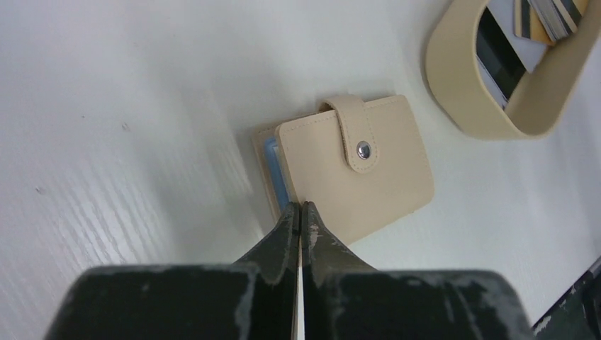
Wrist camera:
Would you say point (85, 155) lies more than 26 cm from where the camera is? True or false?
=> False
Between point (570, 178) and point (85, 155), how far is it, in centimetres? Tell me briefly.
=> Roughly 39.2 cm in a straight line.
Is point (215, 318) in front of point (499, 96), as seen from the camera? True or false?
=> True
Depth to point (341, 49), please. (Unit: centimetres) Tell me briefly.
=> I'd estimate 18.8 cm.
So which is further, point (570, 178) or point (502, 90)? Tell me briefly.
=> Point (570, 178) is more distant.
